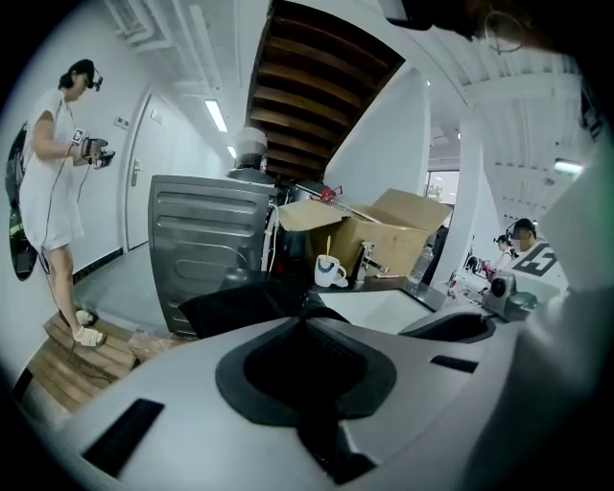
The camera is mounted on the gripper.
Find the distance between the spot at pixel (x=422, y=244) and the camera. 0.67 m
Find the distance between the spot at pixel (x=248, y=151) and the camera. 1.29 m
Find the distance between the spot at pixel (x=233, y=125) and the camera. 2.47 m
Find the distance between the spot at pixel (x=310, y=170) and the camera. 2.31 m
